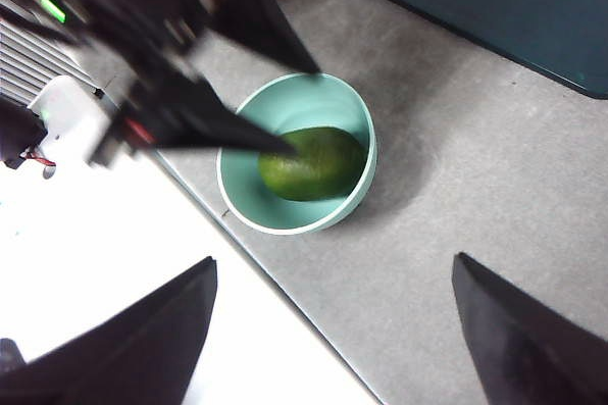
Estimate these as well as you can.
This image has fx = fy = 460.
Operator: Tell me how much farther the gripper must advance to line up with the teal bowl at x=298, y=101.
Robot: 24.8 cm
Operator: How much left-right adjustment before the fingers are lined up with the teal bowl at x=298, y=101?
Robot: left 2.9 cm
